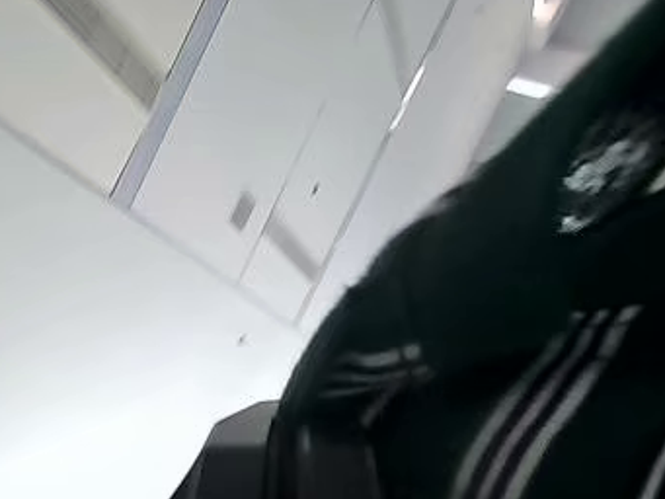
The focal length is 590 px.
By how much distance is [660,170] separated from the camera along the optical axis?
3.09 inches

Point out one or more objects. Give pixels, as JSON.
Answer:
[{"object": "T-shirt", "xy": [646, 435]}]

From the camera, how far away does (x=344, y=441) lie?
0.079 metres

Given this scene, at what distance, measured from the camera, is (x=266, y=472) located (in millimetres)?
68

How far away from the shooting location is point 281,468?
76 mm

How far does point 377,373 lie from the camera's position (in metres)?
0.087
